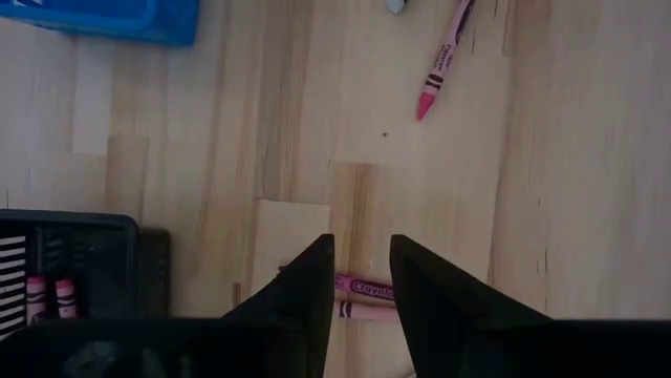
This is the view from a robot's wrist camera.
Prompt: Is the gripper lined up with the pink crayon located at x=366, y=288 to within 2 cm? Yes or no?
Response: no

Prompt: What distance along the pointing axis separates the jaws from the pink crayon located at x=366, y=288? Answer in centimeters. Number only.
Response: 6.5

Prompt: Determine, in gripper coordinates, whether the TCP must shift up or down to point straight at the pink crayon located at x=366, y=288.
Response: down

